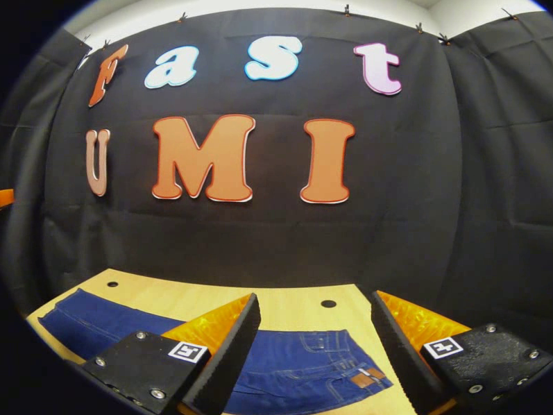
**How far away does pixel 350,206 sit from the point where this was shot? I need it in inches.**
The depth is 28.6 in.

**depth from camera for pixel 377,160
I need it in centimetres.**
About 70.1 cm from the camera.

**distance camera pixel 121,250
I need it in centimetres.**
75.1 cm from the camera.

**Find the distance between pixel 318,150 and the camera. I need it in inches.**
27.2 in, roughly.

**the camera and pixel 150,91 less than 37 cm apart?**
Nope.

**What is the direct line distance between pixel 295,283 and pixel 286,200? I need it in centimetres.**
About 34.9 cm.

